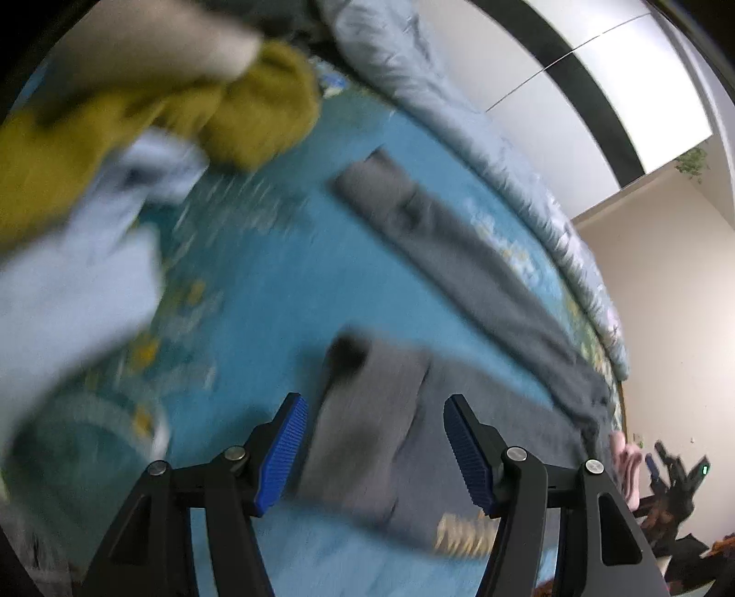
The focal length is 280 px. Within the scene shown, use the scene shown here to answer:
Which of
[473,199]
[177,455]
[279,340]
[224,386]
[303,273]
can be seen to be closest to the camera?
[177,455]

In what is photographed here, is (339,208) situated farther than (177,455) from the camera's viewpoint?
Yes

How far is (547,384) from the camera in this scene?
12.79 inches

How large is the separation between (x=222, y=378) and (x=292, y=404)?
4.3 cm

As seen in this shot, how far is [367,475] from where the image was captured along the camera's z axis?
12.8 cm

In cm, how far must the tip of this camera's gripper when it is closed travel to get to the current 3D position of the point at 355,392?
1.6

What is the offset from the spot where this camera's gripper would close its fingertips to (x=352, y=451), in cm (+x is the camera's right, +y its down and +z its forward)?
(-1.0, 2.9, 0.0)

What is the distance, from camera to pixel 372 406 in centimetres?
14.5

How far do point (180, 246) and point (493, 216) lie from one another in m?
0.501

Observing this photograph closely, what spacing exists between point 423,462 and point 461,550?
89 millimetres

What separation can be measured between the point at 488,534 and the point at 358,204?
30.1 cm

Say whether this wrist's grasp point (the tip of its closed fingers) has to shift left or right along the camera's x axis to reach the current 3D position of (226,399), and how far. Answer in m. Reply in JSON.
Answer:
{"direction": "left", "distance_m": 0.068}

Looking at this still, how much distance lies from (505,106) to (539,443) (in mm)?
1809

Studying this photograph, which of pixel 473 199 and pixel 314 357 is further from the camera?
pixel 473 199

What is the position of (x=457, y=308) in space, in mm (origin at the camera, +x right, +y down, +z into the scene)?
(83, -13, 266)

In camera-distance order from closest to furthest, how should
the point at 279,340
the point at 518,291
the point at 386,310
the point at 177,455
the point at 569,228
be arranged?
the point at 177,455, the point at 279,340, the point at 386,310, the point at 518,291, the point at 569,228

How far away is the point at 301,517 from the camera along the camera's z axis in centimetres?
11.2

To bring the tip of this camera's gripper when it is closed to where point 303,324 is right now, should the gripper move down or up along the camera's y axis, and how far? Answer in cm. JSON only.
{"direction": "up", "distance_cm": 3.4}

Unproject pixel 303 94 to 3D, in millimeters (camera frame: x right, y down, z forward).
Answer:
(-53, -175, 160)

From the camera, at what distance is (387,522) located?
0.131 m

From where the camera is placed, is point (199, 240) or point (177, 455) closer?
point (177, 455)

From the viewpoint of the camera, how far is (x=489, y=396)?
230 mm

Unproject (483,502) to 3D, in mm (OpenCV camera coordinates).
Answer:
(32, 52, 66)

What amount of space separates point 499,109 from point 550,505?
6.242ft

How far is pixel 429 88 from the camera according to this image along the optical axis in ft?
1.357

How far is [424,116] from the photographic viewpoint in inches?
16.96

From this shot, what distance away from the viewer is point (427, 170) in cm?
36.9
